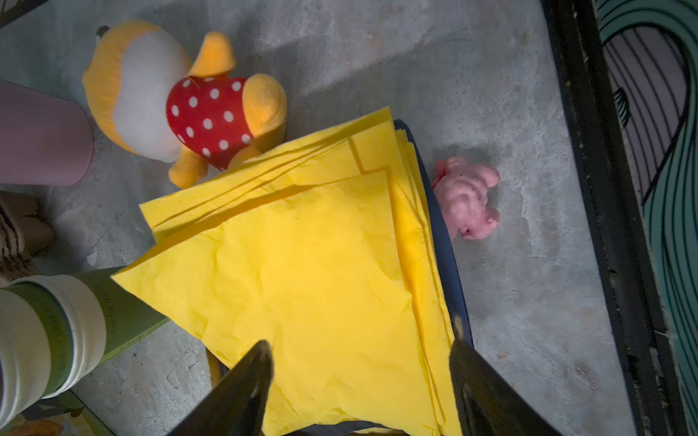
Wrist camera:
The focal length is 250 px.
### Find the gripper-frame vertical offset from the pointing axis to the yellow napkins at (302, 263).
Down 0.030 meters.

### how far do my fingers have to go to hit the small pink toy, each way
Right 0.087 meters, up 0.010 meters and forward 0.114 meters.

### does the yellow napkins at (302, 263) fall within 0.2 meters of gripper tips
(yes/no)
Yes.

